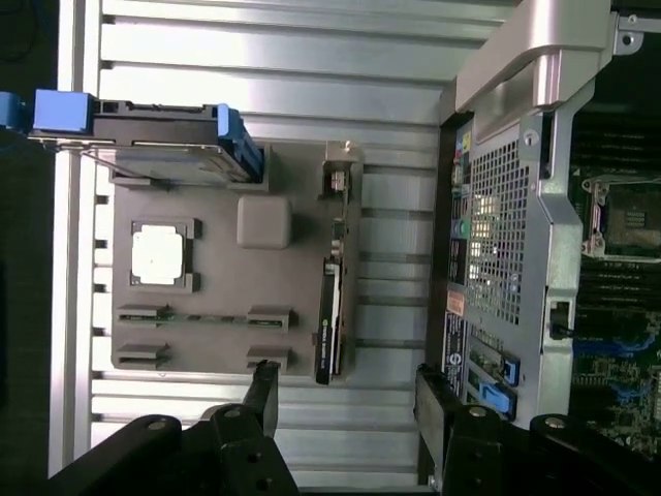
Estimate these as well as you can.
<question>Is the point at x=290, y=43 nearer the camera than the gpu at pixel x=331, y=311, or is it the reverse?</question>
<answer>I'd say the gpu at pixel x=331, y=311.</answer>
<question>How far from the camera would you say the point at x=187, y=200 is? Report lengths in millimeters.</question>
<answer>Somewhere near 359mm.</answer>
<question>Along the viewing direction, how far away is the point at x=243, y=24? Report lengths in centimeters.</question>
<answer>I'd estimate 36.2cm.</answer>
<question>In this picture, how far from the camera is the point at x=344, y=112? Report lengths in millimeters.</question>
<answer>Somewhere near 367mm.</answer>
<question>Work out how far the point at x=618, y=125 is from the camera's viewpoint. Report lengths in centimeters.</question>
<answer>That's 35.3cm.</answer>
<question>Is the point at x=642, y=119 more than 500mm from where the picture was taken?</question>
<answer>No.</answer>
